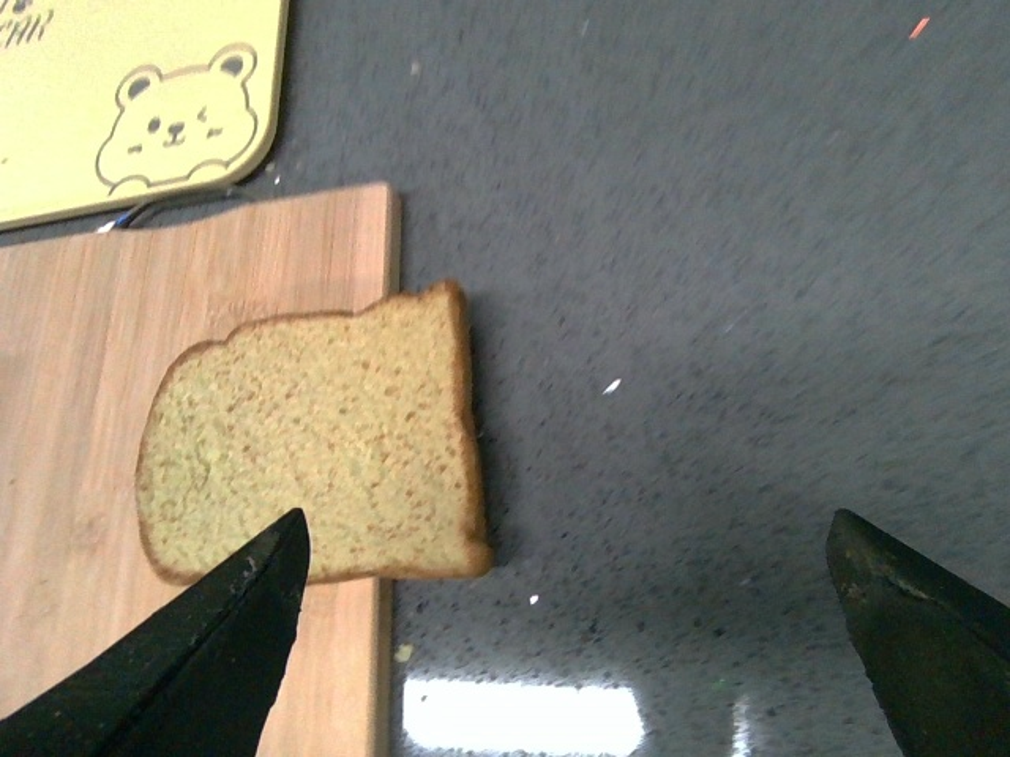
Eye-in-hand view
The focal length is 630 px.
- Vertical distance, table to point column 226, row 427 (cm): 3.1
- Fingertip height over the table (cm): 15.0
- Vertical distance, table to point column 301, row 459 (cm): 3.1
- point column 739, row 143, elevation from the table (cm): 0.0
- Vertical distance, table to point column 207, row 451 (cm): 3.1
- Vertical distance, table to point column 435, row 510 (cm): 3.1
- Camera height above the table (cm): 25.1
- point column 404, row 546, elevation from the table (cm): 3.2
